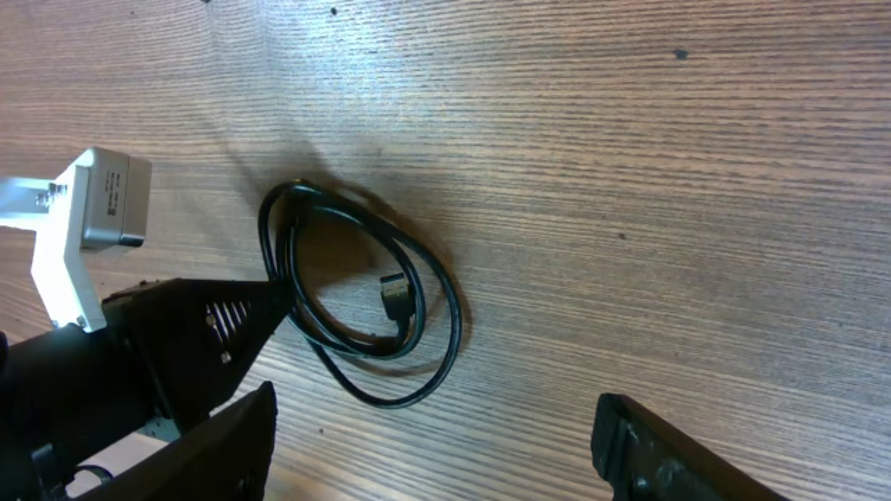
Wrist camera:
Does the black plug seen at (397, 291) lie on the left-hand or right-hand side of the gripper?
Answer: Left
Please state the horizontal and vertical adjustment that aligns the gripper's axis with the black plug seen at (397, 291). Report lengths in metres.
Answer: 0.02 m to the left / 0.05 m down
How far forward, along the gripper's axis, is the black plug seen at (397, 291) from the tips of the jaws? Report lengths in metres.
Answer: ~0.14 m
